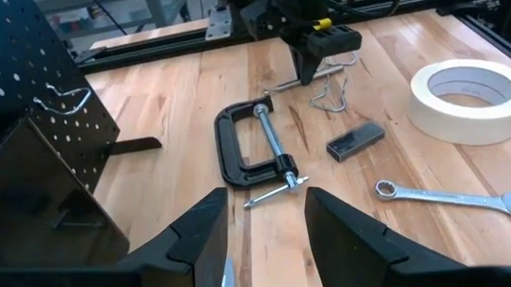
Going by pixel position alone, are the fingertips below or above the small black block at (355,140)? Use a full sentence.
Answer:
In the picture, the fingertips are below the small black block at (355,140).
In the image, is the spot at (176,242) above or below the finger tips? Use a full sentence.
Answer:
In the image, the spot at (176,242) is below the finger tips.
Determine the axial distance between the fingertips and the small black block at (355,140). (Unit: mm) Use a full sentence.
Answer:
The forward distance from the fingertips along the approach axis to the small black block at (355,140) is 238 mm.
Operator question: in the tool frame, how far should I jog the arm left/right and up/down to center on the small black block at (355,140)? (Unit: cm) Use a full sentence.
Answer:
The sideways and vertical offset from the gripper's axis to the small black block at (355,140) is 11.7 cm to the right and 5.3 cm down.
